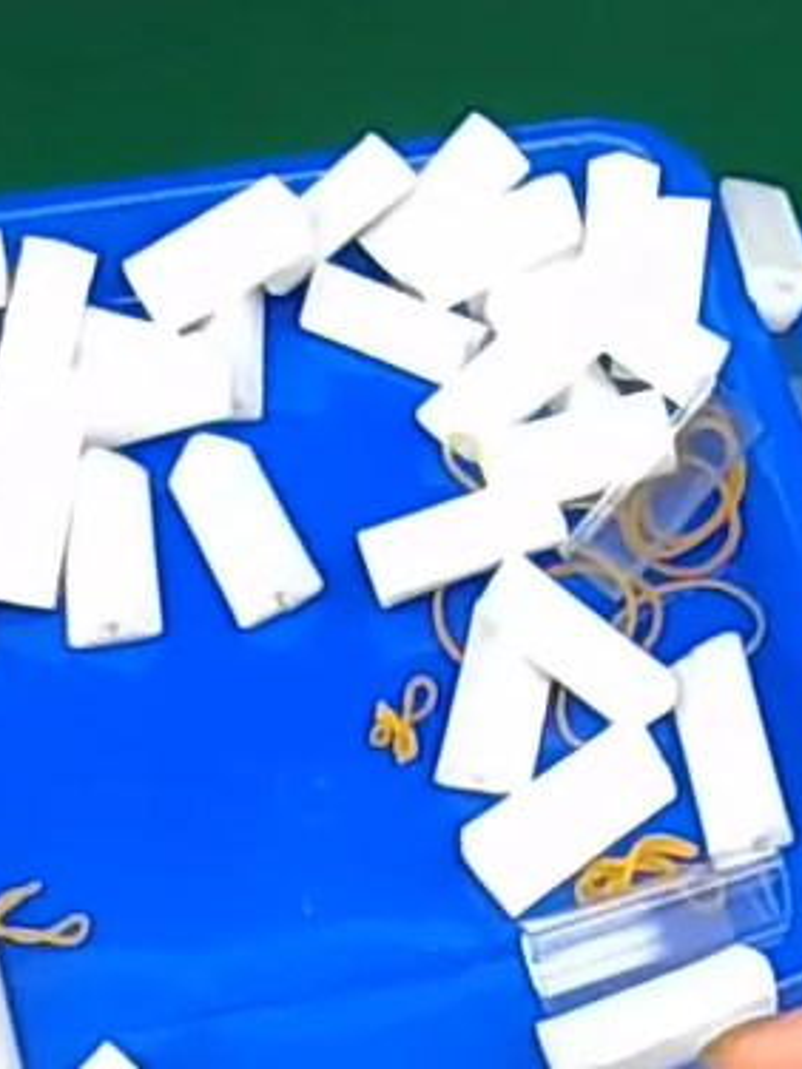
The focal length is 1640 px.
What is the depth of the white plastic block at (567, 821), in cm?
34.8
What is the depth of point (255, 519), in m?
0.38
